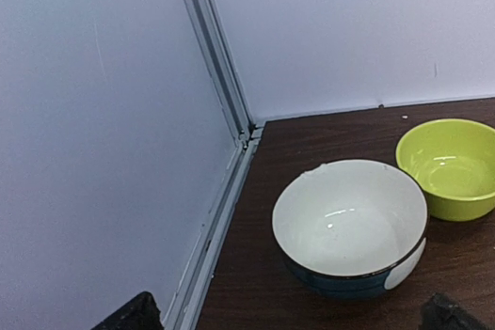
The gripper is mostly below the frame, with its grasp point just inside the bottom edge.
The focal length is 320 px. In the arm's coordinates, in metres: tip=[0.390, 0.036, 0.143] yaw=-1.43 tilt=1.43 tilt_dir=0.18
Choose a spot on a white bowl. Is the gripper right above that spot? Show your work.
White bowl: pixel (351, 217)
Going straight down, the gripper lands: below the image
Gap right in the image: about 0.030 m
Gap up in the image: about 0.138 m
Image right, in the arm's axes = (cos(yaw), sin(yaw)) = (cos(-1.43), sin(-1.43)) = (0.140, -0.990)
Image up, in the arm's axes = (-sin(yaw), cos(yaw)) = (0.990, 0.140)
Move = gap right * image right + gap up * image up = 0.030 * (0.140, -0.990) + 0.138 * (0.990, 0.140) = (0.141, -0.010) m
New position = tip + move = (0.390, 0.036) + (0.141, -0.010) = (0.531, 0.026) m
Distance to move = sqrt(0.141^2 + (-0.010)^2) = 0.141 m
Lined up (within 0.02 m)? 0.141 >= 0.02, so no
